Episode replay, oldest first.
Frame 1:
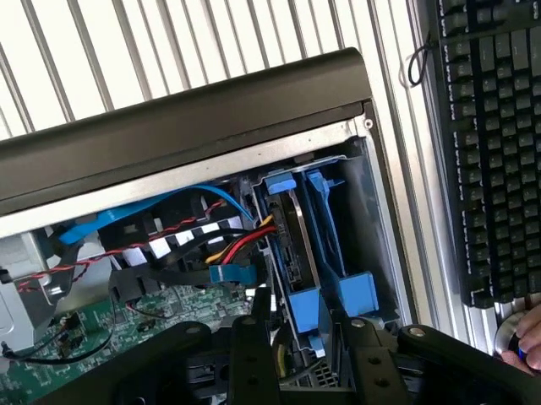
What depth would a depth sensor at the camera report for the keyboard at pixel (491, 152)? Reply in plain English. 34.3 centimetres or so.
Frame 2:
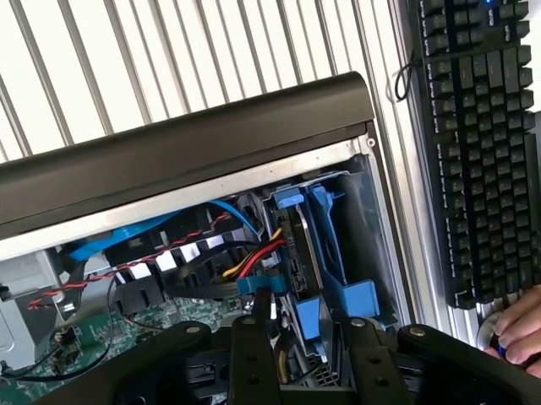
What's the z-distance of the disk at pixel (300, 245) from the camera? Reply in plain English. 21.7 centimetres, roughly.
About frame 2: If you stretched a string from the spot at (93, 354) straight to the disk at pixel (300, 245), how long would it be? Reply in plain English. 26.9 centimetres
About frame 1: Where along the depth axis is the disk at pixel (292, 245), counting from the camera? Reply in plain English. I'd say 20.9 centimetres.
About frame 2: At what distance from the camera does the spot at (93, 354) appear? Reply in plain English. Roughly 34.0 centimetres from the viewpoint.
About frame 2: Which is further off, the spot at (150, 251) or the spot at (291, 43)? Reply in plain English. the spot at (291, 43)
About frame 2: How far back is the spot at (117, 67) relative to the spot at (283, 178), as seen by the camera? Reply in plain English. The spot at (117, 67) is farther by 13.8 centimetres.
